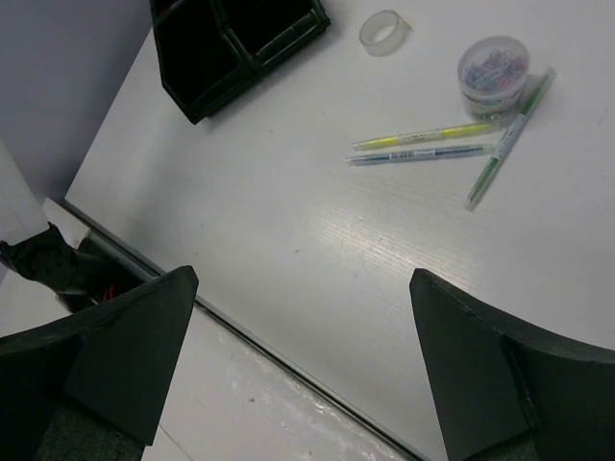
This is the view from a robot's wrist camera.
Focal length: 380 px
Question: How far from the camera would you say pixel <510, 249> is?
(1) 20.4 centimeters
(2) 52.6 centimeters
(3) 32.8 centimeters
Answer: 3

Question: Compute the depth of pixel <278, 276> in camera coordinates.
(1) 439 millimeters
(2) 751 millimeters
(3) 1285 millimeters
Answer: 1

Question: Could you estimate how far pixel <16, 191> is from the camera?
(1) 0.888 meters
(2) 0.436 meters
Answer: 2

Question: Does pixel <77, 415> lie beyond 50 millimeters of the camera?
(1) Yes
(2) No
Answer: 1

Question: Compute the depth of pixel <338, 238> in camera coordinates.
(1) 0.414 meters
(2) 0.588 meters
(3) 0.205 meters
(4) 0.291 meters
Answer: 1

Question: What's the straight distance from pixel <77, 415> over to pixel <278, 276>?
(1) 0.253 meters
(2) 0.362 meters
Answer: 2

